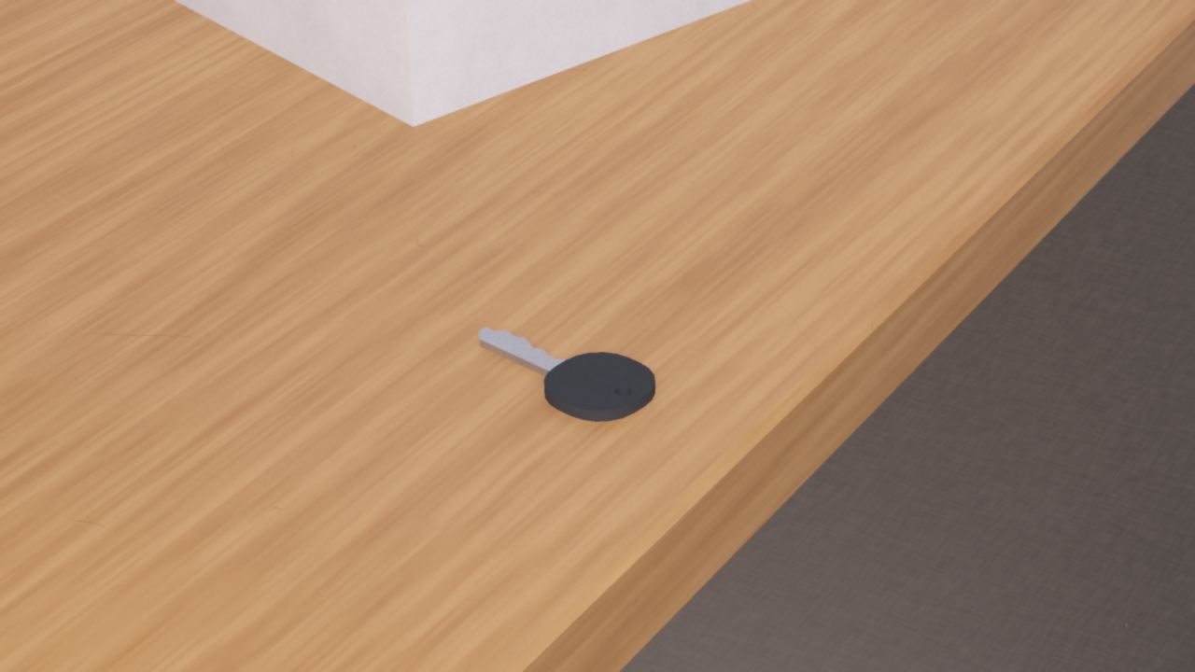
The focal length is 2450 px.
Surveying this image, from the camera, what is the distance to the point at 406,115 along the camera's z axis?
737 mm

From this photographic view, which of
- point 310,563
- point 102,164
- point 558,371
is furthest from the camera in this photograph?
point 102,164

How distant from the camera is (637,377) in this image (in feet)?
1.985

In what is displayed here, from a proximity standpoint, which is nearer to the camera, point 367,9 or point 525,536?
point 525,536

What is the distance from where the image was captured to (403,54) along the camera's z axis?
0.726 meters

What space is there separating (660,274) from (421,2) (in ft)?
0.408

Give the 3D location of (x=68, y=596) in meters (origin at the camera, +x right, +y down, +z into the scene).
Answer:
(-0.116, 0.057, 0.536)

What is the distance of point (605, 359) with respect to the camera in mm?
613

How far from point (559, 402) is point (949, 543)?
1207mm

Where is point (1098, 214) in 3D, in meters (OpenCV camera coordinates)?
(0.449, -0.109, 2.197)

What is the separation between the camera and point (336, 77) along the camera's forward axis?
0.760 metres

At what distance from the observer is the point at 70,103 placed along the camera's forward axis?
75.4cm

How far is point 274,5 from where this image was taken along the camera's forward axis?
0.773 m

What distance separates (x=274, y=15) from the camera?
2.546 ft

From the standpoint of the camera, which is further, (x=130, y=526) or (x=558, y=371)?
(x=558, y=371)

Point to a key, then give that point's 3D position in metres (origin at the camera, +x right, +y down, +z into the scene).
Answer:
(581, 378), at (-0.004, 0.011, 0.605)

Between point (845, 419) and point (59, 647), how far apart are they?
0.706ft

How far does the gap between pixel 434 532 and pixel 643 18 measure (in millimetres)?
277
